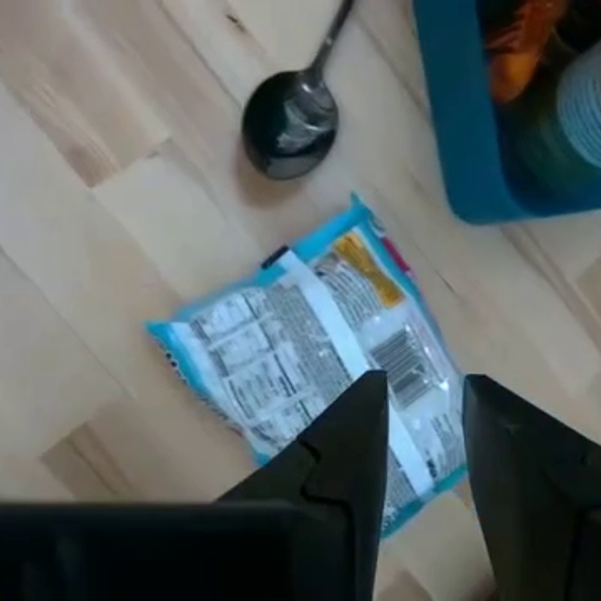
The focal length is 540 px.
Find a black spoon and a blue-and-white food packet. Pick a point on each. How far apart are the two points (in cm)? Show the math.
Black spoon: at (289, 116), depth ≈ 24.3 cm
Blue-and-white food packet: at (308, 354), depth ≈ 22.5 cm
Offset across the image ≈ 10.6 cm
Depth offset = 24.3 - 22.5 = 1.8 cm
Distance = √(offset across the image² + depth offset²) = √(10.6² + 1.8²) = 10.8 cm
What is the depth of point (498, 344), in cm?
30.1
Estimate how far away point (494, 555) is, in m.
0.085
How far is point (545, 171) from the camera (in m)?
0.279
